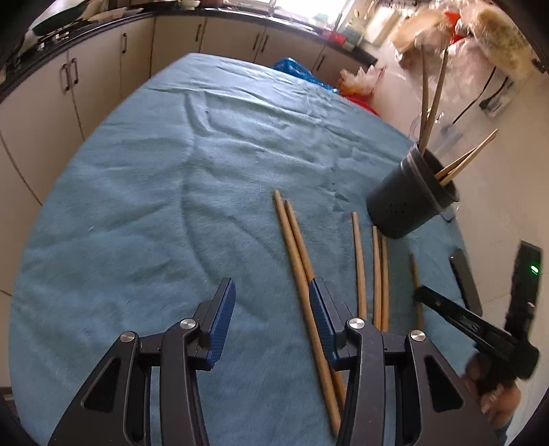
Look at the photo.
How far does the camera sit from the spot at 135,113? 195 millimeters
From where the camera is, is the spot at 349,122 the more distant one compared to the spot at 419,293? Yes
What's the camera depth reading for the spot at 389,93? 813 millimeters
